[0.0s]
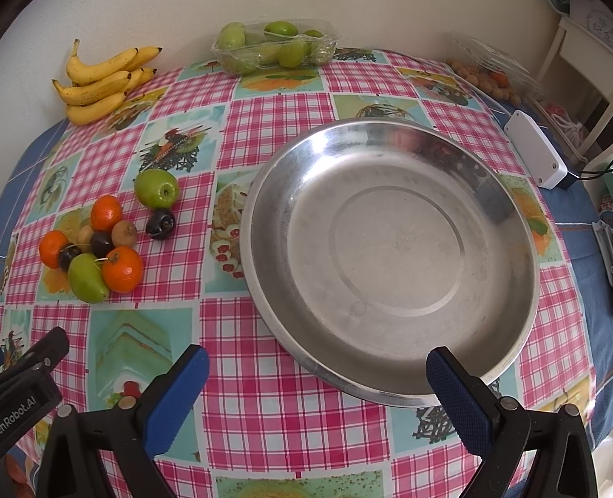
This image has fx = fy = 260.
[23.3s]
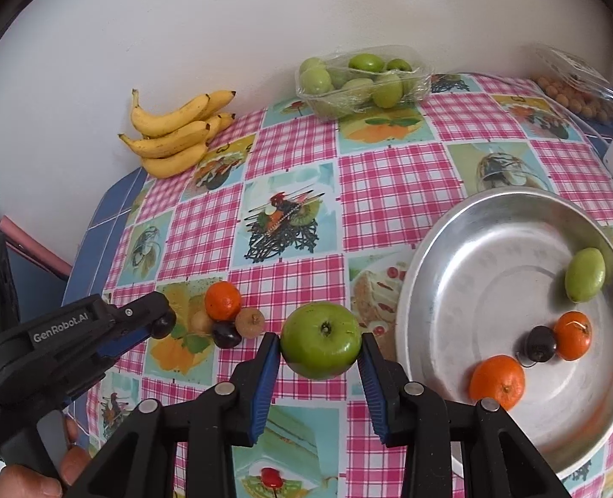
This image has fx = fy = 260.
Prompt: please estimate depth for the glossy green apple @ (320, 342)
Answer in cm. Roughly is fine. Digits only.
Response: 9

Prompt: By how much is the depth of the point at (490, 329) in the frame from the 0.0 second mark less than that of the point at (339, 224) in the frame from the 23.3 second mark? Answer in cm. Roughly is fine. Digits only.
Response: 9

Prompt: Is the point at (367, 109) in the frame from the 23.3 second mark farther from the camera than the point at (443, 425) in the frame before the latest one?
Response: yes

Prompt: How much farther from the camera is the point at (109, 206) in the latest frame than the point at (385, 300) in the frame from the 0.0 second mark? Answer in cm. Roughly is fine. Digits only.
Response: 35

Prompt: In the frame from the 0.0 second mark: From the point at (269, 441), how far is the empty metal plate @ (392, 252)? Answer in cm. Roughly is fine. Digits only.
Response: 16

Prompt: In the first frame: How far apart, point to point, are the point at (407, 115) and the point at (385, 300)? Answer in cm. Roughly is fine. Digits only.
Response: 23

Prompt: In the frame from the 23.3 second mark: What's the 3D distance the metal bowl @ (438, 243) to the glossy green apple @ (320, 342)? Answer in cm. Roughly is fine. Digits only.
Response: 13

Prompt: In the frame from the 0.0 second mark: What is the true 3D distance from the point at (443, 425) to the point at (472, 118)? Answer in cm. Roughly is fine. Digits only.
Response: 37

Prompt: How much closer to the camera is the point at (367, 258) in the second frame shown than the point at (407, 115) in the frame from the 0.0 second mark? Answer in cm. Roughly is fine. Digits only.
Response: 5

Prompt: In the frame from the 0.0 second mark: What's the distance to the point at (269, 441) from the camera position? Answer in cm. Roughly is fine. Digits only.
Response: 13

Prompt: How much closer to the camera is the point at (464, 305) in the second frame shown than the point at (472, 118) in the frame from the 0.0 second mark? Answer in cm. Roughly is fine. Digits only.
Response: 11

